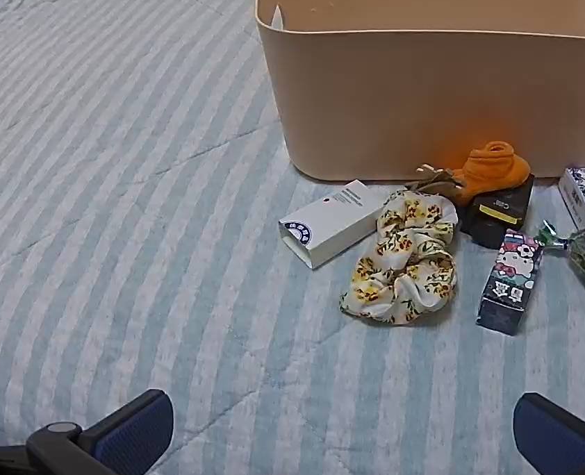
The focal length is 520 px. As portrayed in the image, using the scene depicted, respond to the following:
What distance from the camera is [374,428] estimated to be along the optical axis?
0.238m

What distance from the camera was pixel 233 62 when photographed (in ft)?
1.517

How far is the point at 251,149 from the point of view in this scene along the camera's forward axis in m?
0.376

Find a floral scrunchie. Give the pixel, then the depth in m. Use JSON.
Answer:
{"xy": [404, 262], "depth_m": 0.267}

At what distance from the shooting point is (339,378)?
0.256m

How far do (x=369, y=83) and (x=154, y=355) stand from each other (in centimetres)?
19.0

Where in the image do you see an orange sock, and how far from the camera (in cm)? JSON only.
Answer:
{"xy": [495, 169], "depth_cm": 27.4}

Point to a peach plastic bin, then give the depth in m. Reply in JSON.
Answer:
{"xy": [476, 95], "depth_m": 0.274}

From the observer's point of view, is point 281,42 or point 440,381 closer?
point 440,381

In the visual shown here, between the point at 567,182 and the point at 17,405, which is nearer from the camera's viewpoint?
the point at 17,405

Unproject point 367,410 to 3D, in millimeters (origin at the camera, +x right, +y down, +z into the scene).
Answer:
(36, 85, 244)

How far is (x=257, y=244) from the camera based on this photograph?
1.030ft

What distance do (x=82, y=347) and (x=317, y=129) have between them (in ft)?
0.626

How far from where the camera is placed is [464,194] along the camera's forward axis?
0.289 meters

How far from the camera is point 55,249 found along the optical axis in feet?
1.087

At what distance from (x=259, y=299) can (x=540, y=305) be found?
0.521 feet

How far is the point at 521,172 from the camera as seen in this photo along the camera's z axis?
0.281m

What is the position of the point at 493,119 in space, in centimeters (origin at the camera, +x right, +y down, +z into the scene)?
(11.7, -7.1, 28.6)

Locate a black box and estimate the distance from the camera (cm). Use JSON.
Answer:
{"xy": [497, 217], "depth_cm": 27.8}

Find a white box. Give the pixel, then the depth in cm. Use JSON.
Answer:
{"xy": [327, 230], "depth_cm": 29.4}

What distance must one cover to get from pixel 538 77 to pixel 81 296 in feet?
0.983

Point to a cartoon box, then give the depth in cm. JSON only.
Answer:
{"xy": [511, 279], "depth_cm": 25.1}

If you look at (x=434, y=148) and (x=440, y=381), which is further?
(x=434, y=148)
